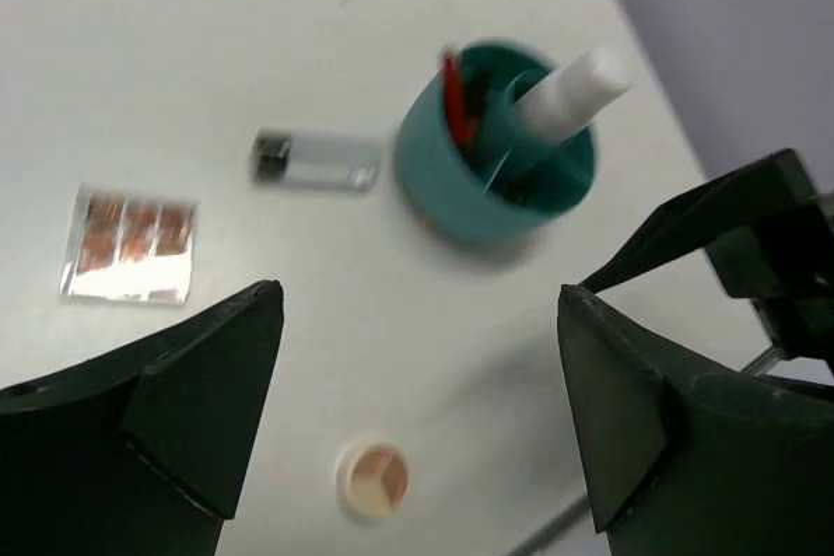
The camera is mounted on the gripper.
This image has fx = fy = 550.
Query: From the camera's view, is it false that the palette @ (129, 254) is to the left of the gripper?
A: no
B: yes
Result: A
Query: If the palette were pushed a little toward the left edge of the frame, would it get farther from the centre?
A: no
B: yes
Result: B
